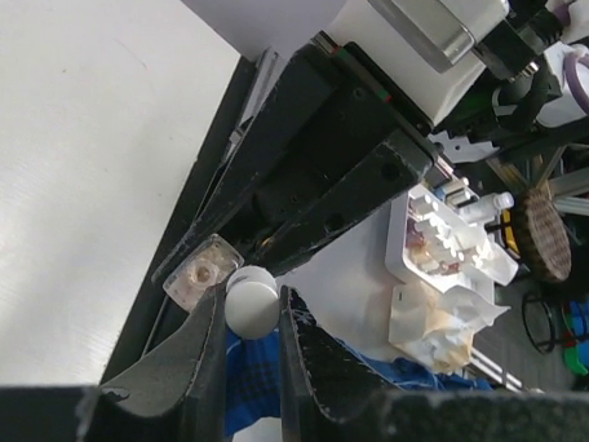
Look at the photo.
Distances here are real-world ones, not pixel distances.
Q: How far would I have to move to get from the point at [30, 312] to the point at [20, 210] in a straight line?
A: roughly 100 mm
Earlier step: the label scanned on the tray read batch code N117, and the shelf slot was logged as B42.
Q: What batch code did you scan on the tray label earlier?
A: N117
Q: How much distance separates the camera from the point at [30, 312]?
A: roughly 451 mm
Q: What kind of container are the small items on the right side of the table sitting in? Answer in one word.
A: Tray
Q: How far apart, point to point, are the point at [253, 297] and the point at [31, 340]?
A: roughly 396 mm
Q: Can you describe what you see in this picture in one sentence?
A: A white-tipped object is held between my dark gripper fingers while another black gripper holds a small clear square piece above a white table, with a white tray of small items and other clutter to the right.
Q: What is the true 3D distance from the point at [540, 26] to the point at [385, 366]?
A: roughly 609 mm
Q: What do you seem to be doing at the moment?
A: Handling small parts with two grippers
